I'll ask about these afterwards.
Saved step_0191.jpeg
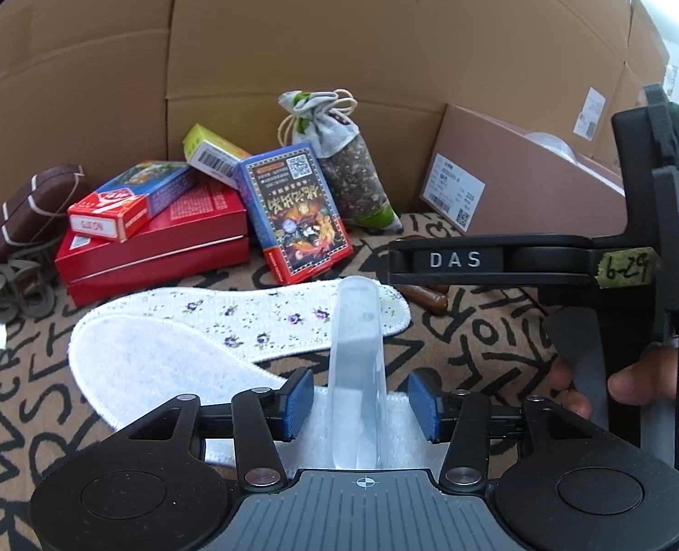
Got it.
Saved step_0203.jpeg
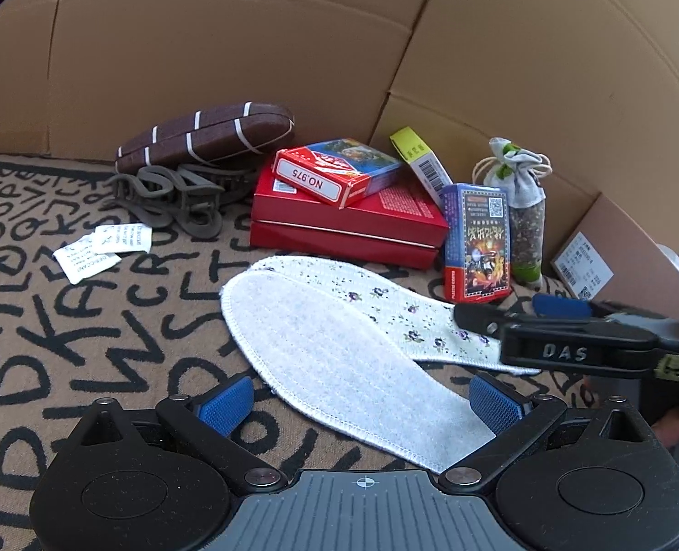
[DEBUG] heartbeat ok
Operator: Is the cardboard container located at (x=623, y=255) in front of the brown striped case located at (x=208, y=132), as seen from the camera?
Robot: nope
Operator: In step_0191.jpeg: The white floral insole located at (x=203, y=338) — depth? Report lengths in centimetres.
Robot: 18.2 centimetres
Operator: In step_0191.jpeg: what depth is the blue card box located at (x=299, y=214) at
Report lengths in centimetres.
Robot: 23.4 centimetres
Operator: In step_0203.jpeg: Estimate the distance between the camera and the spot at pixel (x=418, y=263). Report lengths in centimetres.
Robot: 25.6 centimetres
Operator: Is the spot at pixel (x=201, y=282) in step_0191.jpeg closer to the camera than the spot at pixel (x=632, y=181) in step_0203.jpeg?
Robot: yep
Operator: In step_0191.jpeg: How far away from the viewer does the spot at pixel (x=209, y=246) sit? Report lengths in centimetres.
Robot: 21.8 centimetres
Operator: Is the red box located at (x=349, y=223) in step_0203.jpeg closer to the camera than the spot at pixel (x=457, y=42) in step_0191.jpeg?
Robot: yep
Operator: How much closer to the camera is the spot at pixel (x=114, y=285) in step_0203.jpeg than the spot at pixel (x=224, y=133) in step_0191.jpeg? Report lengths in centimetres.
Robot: 9.4 centimetres
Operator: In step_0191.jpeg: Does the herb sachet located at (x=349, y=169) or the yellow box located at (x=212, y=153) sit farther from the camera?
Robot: the herb sachet
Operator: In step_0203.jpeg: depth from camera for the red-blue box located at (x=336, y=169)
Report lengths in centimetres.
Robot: 21.9 centimetres
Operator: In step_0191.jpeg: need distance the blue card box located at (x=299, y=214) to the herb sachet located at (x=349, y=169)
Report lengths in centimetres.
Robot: 5.6 centimetres
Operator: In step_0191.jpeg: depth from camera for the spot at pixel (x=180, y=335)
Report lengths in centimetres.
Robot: 17.9 centimetres
